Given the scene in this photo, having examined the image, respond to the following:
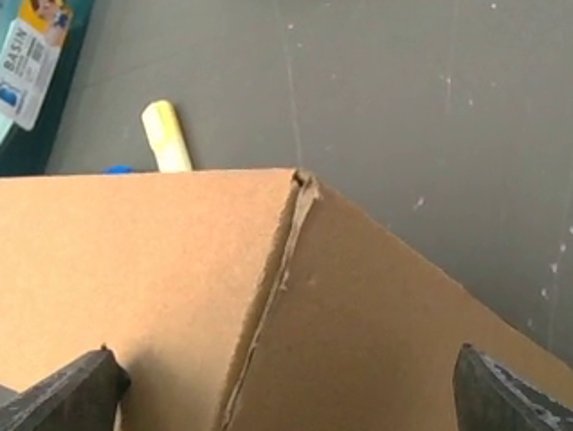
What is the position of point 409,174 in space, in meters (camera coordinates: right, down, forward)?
(0.061, -0.020, 0.352)

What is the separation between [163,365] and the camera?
0.441 feet

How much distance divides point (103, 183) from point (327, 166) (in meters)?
0.22

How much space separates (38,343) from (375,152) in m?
0.24

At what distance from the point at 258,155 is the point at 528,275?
19.9 centimetres

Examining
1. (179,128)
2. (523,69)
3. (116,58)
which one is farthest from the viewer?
(116,58)

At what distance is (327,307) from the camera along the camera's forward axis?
0.454 ft

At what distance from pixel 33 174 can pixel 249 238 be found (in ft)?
1.75

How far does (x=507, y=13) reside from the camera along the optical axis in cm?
34.8

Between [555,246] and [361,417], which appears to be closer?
[361,417]

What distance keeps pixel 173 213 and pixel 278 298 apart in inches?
1.51

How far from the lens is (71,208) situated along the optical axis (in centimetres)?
19.0

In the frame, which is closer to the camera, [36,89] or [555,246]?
[555,246]

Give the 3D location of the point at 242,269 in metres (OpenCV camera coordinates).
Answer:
(-0.008, 0.010, 0.133)

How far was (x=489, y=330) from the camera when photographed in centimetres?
18.1

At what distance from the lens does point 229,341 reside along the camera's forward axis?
12.7 centimetres

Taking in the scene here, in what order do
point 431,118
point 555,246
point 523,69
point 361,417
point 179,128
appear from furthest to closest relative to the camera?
point 179,128 → point 431,118 → point 523,69 → point 555,246 → point 361,417

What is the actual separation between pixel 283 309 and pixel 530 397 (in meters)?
0.05

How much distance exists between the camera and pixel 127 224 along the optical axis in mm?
167

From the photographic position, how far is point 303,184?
135 mm

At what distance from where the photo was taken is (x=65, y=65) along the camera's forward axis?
25.90 inches

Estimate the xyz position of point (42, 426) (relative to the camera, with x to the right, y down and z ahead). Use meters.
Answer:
(-0.036, 0.031, 0.103)

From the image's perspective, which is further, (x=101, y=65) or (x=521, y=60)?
(x=101, y=65)
